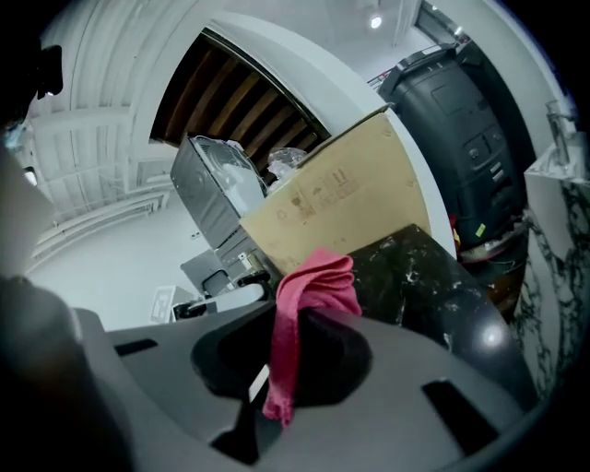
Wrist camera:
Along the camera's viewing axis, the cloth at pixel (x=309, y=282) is 10.3 cm out.
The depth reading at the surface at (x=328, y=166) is 28.4 cm.
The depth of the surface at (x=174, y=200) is 225.1 cm.
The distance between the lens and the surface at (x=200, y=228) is 104.7 cm.
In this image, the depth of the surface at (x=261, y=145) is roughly 168.3 cm.
